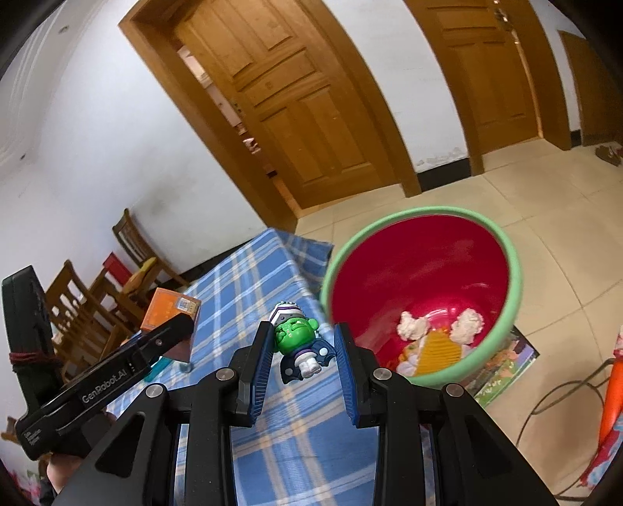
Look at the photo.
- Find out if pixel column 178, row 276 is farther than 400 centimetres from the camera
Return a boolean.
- false
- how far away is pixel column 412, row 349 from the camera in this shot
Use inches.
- It's 15.5 inches away.
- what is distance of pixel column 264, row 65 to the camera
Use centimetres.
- It's roughly 105.9 centimetres from the lens.
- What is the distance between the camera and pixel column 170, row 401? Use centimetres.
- Looks like 6.1 centimetres.
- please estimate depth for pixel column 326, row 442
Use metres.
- Roughly 0.154 metres.
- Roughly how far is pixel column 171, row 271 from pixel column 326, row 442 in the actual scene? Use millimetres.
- That's roughly 1998 millimetres.
